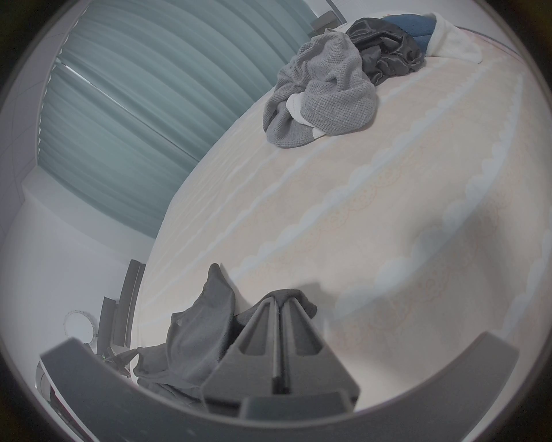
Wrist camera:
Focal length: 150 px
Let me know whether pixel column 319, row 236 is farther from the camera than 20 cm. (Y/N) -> N
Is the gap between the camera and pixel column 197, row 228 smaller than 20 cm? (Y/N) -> N
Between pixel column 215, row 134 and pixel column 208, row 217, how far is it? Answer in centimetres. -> 127.0 cm
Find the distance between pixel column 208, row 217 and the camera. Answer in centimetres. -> 30.4 cm
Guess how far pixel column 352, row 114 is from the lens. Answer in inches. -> 5.1 in
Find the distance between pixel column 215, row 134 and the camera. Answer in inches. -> 47.6 in
